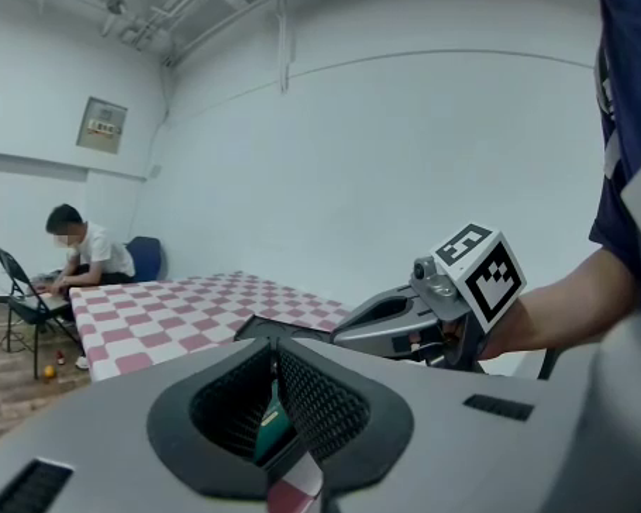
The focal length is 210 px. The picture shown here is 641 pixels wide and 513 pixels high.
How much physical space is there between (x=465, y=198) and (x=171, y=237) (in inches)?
88.30

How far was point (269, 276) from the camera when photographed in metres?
1.30

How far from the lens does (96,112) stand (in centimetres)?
110.1

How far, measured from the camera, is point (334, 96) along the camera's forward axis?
41.80 inches

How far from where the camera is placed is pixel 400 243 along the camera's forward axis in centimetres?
102.1

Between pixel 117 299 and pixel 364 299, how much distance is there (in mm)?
1096

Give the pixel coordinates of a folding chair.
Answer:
(26, 305)

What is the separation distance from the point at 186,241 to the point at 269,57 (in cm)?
169.9

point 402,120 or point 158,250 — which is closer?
point 402,120

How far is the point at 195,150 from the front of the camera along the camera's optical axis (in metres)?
1.53

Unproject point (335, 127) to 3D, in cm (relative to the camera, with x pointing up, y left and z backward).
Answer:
(71.5, -11.2, -107.8)

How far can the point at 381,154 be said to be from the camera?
1013 mm

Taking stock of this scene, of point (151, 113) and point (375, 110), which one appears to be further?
point (151, 113)

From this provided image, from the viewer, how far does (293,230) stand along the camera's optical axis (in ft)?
4.01

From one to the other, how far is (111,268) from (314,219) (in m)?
1.55

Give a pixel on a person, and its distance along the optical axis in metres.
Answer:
[76, 250], 0.928 metres

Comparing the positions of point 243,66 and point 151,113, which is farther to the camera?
point 151,113

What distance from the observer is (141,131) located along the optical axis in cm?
161.8

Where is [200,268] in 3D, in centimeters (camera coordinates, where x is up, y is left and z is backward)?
(-11.7, 96.4, -155.5)
